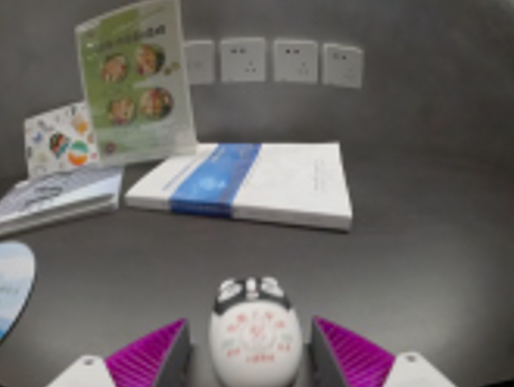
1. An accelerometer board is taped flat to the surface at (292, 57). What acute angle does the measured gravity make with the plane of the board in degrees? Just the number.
1
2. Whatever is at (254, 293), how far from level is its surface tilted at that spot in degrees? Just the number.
14
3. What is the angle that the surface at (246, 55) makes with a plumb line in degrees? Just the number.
1
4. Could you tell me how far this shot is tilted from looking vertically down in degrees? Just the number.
64
